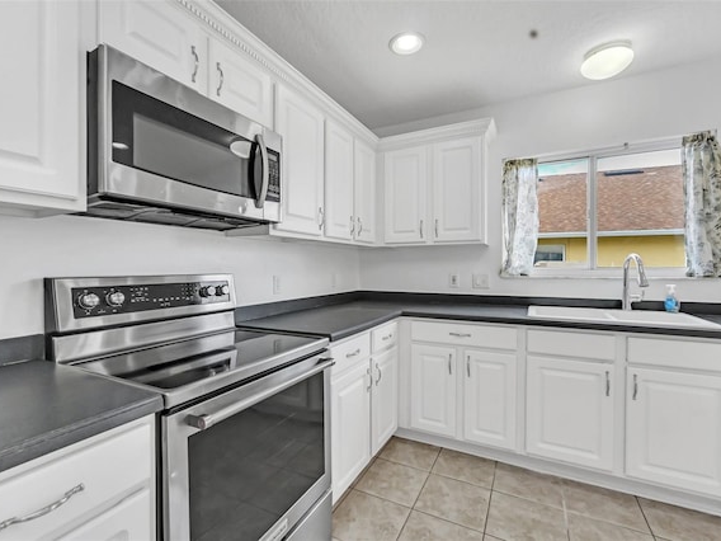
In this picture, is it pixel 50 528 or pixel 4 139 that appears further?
pixel 4 139

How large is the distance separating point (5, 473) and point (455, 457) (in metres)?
2.22

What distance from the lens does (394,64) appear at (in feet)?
7.30

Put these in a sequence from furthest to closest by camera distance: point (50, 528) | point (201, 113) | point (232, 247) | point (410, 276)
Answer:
point (410, 276) → point (232, 247) → point (201, 113) → point (50, 528)

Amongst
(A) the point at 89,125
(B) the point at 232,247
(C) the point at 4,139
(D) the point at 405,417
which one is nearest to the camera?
(C) the point at 4,139

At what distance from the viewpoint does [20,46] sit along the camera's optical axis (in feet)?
2.91

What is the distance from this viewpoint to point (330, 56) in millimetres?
2137

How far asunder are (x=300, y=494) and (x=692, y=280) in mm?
2551

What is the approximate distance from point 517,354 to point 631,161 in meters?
1.59

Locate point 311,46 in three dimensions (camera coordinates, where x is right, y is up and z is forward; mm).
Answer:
(-275, 1246, 2034)

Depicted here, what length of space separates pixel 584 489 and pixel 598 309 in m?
1.10

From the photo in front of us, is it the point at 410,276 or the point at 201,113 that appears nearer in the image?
the point at 201,113

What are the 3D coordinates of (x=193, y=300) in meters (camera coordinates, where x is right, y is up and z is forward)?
(-0.75, -0.13, 1.62)

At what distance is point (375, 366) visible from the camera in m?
2.11

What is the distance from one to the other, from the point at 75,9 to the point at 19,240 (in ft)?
2.34

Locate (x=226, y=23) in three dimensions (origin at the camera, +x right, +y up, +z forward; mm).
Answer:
(-540, 991, 1456)

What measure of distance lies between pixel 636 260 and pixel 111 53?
2750 mm

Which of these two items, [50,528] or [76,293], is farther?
[76,293]

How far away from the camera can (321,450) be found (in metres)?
1.54

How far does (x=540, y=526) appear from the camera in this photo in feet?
5.65

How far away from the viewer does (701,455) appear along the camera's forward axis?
5.94 ft

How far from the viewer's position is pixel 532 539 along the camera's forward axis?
5.38 ft

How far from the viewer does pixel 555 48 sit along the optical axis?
2117 mm
